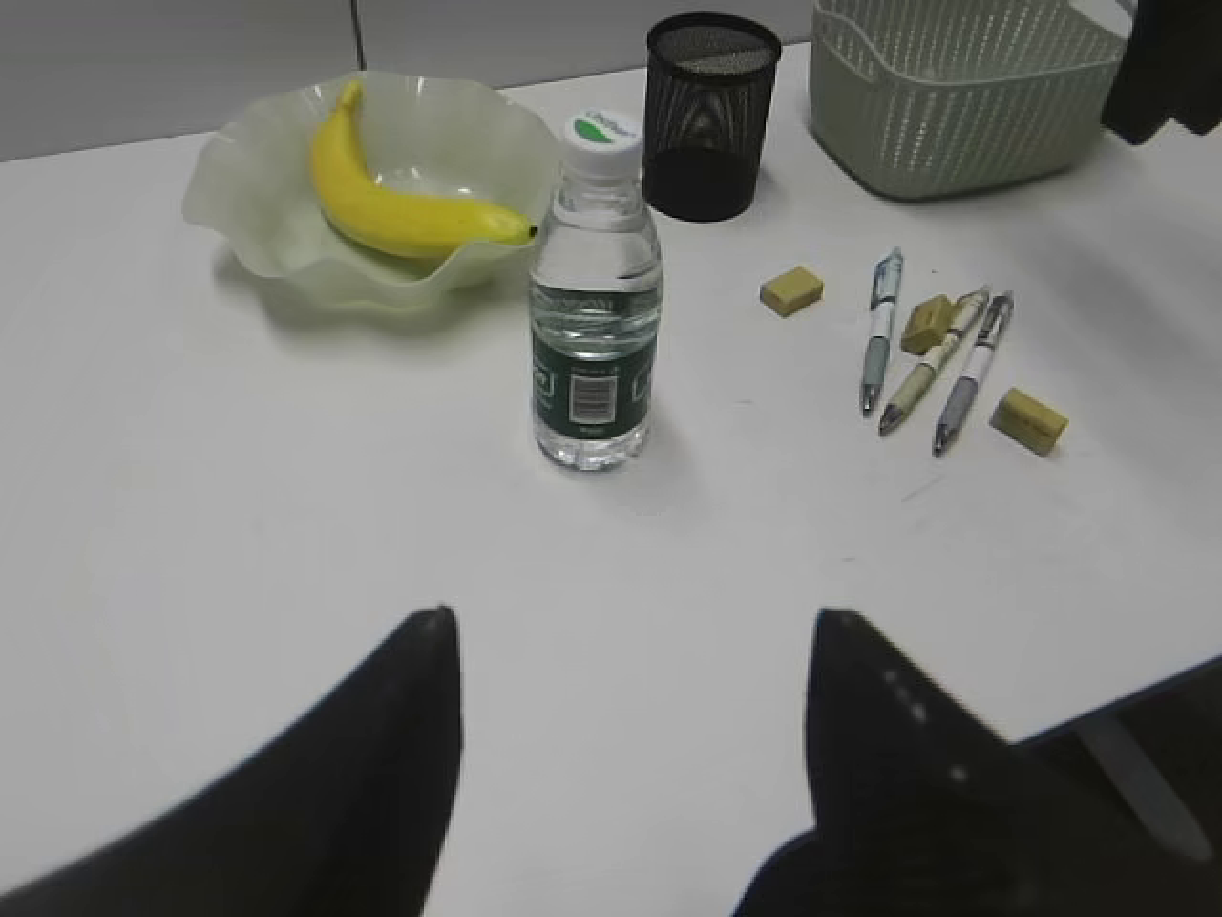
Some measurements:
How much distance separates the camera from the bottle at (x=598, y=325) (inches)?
15.1 inches
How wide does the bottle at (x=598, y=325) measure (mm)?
55 millimeters
